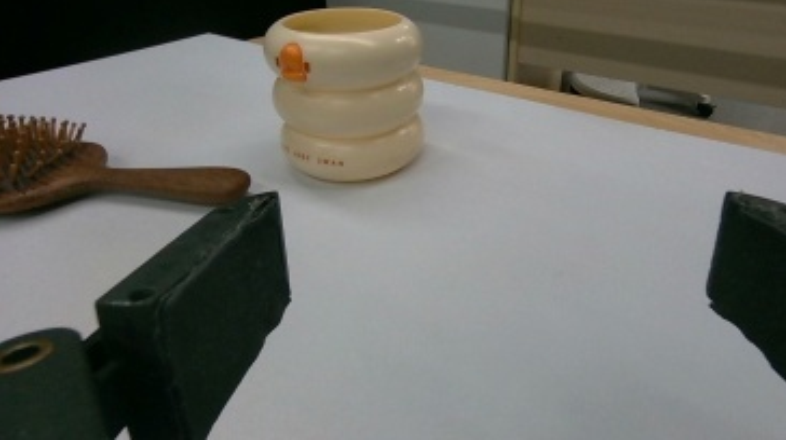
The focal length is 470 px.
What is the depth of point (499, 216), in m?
0.29
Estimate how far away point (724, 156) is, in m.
0.36
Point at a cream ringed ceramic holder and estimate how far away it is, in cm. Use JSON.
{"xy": [342, 52], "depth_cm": 27.2}
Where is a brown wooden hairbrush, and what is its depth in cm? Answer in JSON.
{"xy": [52, 169], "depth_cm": 29.3}
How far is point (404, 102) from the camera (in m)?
0.31
